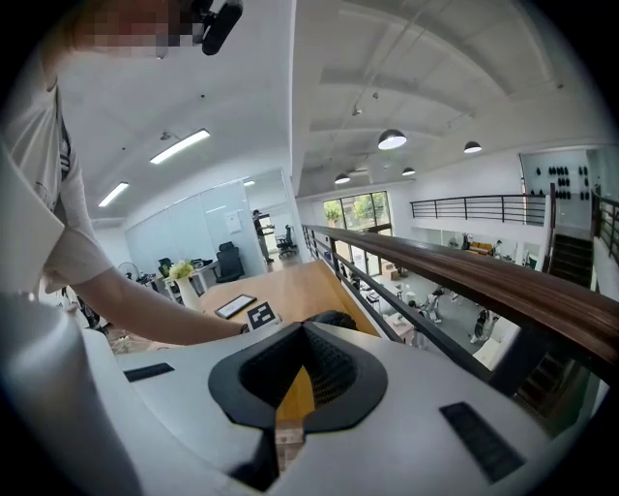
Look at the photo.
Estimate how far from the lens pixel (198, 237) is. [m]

approximately 3.12 m

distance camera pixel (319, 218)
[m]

approximately 6.73 m

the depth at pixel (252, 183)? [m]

approximately 3.30 m

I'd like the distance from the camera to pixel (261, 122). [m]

approximately 2.65 m

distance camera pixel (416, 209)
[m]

approximately 6.87 m

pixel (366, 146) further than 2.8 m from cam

yes

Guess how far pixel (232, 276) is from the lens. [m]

approximately 2.80 m

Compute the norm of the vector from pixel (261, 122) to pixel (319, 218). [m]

approximately 4.61 m

